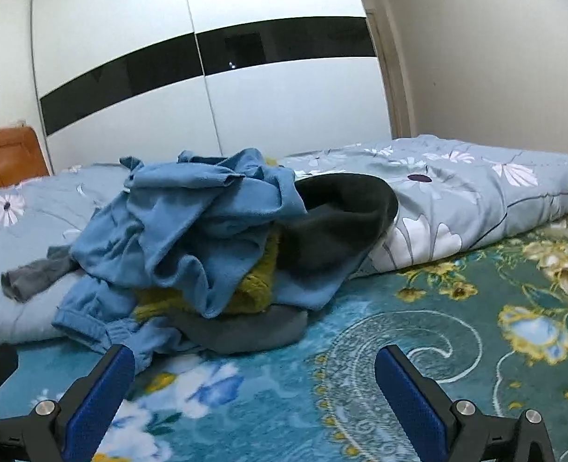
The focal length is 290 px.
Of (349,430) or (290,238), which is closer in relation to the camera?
(349,430)

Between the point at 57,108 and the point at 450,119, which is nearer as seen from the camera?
the point at 57,108

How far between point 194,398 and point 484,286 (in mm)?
306

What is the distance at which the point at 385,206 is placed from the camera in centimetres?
26.4

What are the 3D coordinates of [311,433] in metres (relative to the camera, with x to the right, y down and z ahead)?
(0.021, 0.129, 0.151)

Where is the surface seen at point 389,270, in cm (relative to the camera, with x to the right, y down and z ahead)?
(11.9, 4.1, 30.4)

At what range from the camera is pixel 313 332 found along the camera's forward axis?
0.243 metres

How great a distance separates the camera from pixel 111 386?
7.3cm

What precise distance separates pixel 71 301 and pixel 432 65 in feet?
9.503

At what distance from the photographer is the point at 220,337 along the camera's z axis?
22.1cm

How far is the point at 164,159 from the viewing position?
1.413m

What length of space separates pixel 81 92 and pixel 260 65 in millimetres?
1019

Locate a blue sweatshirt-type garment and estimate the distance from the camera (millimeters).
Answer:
[198,214], 217 millimeters

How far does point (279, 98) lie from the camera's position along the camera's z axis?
4.709 feet

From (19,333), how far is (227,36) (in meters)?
1.579

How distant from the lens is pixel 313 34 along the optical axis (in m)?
1.344

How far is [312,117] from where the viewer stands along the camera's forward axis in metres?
1.501

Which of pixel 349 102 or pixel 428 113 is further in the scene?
pixel 428 113

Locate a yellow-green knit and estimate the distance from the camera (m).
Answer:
(254, 289), 0.218 m
